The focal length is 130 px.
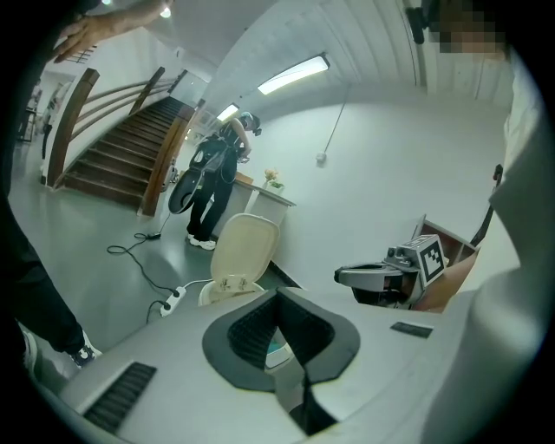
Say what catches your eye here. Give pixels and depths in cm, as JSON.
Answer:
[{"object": "raised lid", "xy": [243, 246], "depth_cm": 39.2}]

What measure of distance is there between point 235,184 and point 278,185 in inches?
21.16

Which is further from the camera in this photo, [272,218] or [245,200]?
[245,200]

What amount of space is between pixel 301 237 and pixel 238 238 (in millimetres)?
1037

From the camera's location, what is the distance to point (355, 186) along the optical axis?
1060 mm

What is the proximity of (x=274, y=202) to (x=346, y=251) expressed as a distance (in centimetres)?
74.7

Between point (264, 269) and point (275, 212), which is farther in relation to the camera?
point (275, 212)

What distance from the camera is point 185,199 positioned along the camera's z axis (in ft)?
3.556

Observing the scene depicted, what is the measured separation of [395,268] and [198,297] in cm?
95.1

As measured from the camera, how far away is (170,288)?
1.907 feet

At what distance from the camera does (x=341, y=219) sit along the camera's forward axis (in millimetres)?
1099

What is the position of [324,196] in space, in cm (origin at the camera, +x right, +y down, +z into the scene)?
(46.0, -25.2, 125.0)

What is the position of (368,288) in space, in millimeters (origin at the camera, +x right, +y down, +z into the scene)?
(147, 110, 177)

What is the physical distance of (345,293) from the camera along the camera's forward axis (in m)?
0.938

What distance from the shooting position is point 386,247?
2.663ft

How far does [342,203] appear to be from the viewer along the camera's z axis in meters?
1.114

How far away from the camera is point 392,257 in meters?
0.198

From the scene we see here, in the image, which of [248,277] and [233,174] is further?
[233,174]
